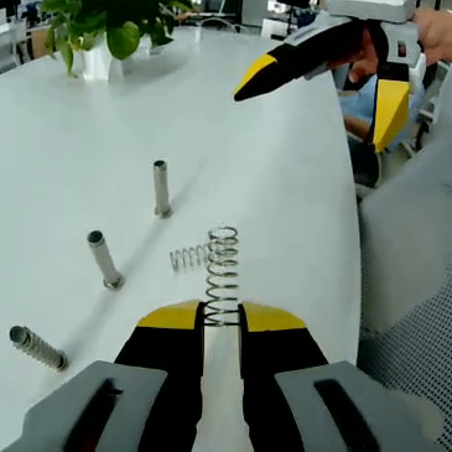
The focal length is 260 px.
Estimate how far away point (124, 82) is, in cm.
56.0
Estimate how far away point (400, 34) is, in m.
0.138
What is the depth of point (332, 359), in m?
0.156
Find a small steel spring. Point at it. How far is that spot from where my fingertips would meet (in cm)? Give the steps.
Where the fingertips would meet: at (221, 314), depth ~ 11.6 cm
Small steel spring: at (186, 256), depth ~ 22.3 cm
Ahead = object depth - fingertip depth = 22.3 - 11.6 = 10.7 cm
Right of the fingertips ~ -2.8 cm
Down from the fingertips ~ -0.2 cm
Straight-line distance = sqrt(ahead**2 + right**2 + down**2) = sqrt(10.7**2 + (-2.8)**2 + (-0.2)**2) = 11.1 cm
